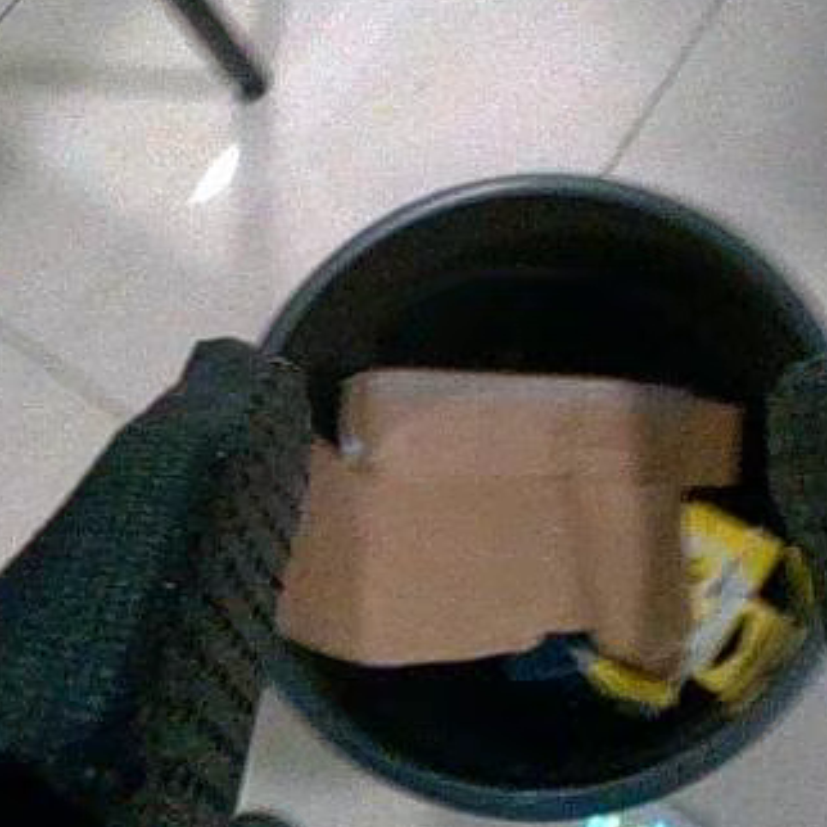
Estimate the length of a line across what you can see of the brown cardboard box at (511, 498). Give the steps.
Physical size ~ 13.1 cm
Endpoints: (504, 652), (517, 375)
Size in the image = sqrt((517 - 504)**2 + (652 - 375)**2) = 277 px
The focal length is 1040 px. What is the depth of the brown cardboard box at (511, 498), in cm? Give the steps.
Depth = focal length * physical size / size in the image = 1040 * 13.1 / 277 = 49.2 cm
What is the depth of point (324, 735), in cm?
38.2
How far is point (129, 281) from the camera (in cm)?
77.8
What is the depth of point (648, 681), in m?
0.466
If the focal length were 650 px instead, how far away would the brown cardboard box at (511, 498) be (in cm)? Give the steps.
Depth = focal length * physical size / size in the image = 650 * 13.1 / 277 = 30.7 cm
